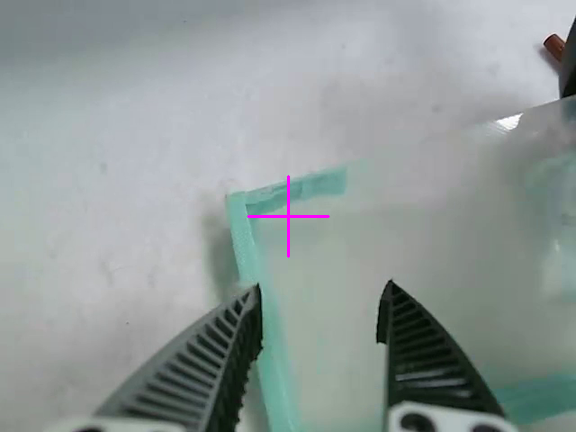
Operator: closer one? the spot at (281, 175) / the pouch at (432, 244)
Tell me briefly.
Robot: The pouch at (432, 244).
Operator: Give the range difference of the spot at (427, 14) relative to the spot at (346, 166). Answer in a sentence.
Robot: It's 0.04 metres deeper.
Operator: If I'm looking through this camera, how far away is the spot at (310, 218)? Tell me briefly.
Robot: Looks like 0.22 metres.
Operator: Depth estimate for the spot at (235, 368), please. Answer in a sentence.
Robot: It's 0.10 metres away.
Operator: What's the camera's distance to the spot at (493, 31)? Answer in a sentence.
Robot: I'd say 0.28 metres.
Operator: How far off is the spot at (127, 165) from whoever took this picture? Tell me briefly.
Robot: Estimated at 0.25 metres.
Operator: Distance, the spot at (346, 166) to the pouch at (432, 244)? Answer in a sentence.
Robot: I'd say 0.07 metres.
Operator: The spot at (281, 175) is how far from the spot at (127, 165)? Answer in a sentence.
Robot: It's about 0.10 metres.
